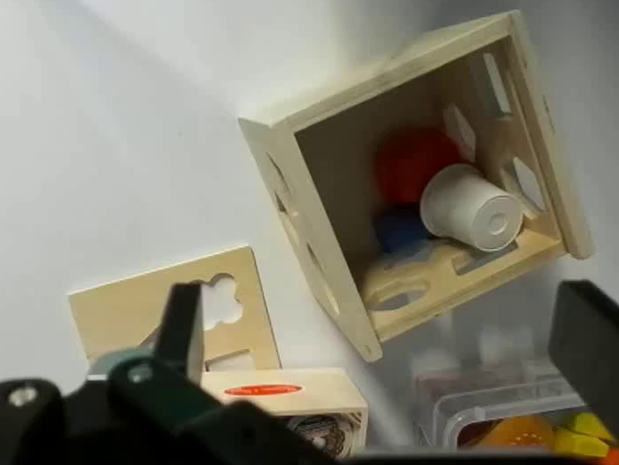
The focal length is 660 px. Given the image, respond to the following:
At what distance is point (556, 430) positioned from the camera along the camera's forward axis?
1.820ft

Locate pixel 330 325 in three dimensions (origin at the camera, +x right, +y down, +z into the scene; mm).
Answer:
(15, 70, 499)

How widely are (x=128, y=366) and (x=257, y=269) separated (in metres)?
0.362

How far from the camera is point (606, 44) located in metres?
0.497

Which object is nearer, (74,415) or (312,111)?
(74,415)

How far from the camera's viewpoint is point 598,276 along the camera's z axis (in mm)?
542

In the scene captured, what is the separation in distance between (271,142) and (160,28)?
138mm

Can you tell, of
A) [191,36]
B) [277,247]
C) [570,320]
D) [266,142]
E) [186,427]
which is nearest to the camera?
[186,427]

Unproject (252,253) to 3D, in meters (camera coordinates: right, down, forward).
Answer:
(-0.042, 0.015, 0.472)

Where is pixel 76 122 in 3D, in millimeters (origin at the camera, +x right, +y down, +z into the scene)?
(-155, -73, 425)

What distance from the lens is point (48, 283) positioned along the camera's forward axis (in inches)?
17.45

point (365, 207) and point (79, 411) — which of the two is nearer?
point (79, 411)

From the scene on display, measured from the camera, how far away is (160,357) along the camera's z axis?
0.122 m

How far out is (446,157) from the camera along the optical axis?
0.445 meters

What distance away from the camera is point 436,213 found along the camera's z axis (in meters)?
0.425

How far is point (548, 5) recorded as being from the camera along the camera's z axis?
0.481 metres

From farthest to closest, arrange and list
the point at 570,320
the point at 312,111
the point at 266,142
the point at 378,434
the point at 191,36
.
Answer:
the point at 378,434 → the point at 191,36 → the point at 266,142 → the point at 312,111 → the point at 570,320

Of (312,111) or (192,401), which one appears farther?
(312,111)

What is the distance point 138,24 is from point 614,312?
36.2 centimetres

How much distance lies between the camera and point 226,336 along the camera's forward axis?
18.88 inches

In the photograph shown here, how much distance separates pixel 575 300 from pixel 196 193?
333mm

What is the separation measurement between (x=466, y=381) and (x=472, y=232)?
0.172 metres

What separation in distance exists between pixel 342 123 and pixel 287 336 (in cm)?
16.2
